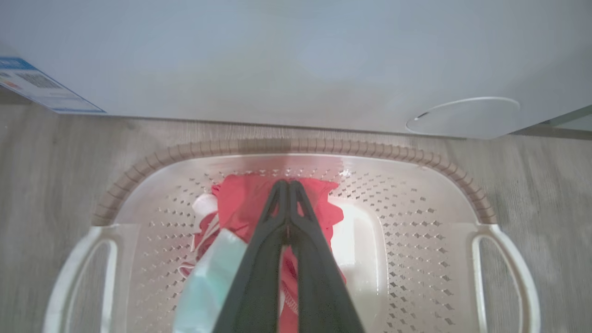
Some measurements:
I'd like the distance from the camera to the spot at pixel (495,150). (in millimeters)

Approximately 405 millimeters.

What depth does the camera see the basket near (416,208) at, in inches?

The depth is 8.6 inches.

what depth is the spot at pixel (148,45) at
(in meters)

I'd say 0.149 meters.

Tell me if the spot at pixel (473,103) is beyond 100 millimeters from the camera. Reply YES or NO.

YES.

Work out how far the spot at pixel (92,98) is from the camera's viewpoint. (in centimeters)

That's 22.2 centimeters.

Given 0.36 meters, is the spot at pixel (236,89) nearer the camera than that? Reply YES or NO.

YES.

